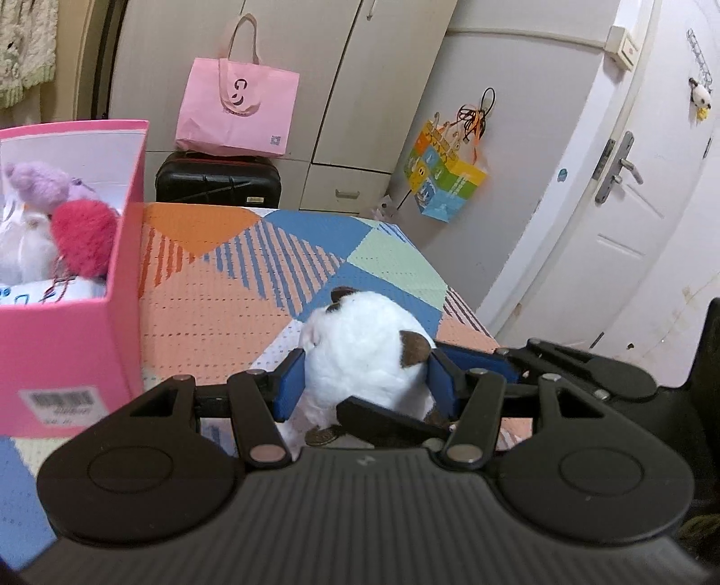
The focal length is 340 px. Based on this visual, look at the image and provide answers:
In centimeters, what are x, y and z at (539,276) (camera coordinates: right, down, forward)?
(50.4, -0.6, 87.0)

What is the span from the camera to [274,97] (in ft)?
2.668

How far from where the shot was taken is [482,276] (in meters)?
0.889

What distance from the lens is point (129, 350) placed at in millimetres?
148

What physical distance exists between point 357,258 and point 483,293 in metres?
0.593

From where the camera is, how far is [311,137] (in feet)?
3.450

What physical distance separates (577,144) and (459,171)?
32.8 cm

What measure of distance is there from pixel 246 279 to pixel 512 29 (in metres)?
1.036

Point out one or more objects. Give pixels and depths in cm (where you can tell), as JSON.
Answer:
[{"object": "bedspread", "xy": [252, 270], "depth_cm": 32.0}, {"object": "pink box", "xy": [122, 288]}]

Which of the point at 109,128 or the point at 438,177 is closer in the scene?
the point at 109,128

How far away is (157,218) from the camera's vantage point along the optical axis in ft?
1.089

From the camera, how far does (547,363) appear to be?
6.49 inches

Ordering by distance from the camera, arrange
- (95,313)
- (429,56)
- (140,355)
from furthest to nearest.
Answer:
1. (429,56)
2. (140,355)
3. (95,313)

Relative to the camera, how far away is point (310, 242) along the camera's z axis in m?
0.397

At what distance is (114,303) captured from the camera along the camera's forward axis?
0.112 metres

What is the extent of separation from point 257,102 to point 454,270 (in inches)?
29.55

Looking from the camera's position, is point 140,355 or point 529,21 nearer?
point 140,355

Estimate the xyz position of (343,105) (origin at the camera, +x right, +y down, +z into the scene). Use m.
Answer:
(-0.068, -0.581, 1.020)
